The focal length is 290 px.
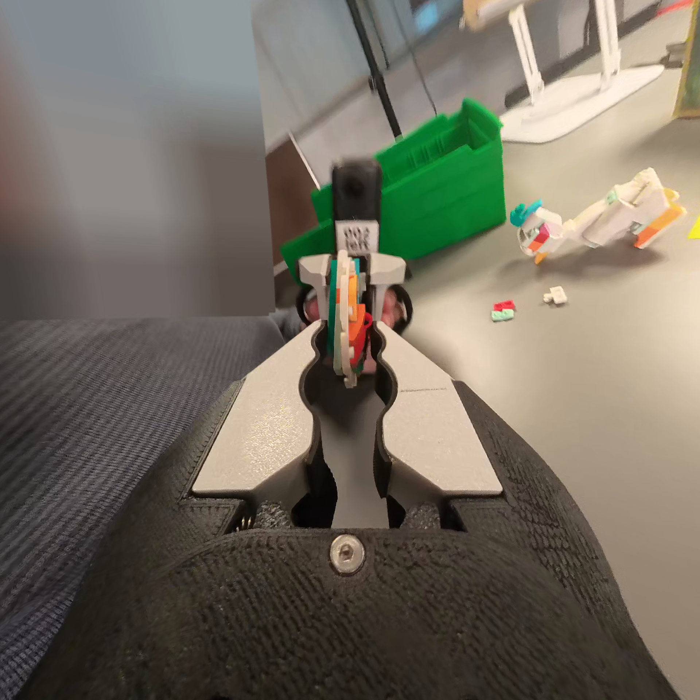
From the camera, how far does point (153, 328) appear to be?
0.561 feet

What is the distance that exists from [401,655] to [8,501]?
0.434 ft

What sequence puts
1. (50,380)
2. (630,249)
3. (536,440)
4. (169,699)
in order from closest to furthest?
(169,699) < (50,380) < (536,440) < (630,249)

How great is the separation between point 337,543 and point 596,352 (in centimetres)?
22.8

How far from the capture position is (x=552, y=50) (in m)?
2.068

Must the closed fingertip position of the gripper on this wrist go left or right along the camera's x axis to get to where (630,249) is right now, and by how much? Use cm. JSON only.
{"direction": "right", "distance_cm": 23.0}

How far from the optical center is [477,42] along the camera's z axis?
211.8 centimetres

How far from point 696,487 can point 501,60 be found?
3.154 metres

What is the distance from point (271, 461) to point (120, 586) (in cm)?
3.2

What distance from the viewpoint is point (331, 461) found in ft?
0.829

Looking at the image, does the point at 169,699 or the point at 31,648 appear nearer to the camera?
the point at 169,699

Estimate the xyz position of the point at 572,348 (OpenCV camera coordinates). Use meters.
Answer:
(0.160, -0.001, 0.212)

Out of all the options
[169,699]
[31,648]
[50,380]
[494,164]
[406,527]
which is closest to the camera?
[169,699]

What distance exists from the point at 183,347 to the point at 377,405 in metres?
0.163

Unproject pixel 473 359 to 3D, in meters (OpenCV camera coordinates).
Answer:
(0.104, 0.008, 0.248)

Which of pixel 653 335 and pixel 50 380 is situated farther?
pixel 653 335

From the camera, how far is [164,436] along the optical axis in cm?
13.9

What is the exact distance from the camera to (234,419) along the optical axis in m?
0.082

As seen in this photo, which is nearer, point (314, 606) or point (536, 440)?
point (314, 606)

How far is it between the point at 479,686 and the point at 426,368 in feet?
0.243

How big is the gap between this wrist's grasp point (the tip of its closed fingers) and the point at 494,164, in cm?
27.7

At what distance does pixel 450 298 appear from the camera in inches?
12.34

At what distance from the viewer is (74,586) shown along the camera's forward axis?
0.325ft

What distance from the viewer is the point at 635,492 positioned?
147 mm

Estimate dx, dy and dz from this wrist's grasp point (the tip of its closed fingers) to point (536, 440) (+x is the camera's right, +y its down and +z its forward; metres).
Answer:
(0.117, 0.070, 0.031)

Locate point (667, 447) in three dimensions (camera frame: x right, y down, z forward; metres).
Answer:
(0.164, 0.050, 0.152)

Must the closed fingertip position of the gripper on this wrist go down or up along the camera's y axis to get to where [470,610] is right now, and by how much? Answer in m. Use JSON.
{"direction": "down", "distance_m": 0.052}
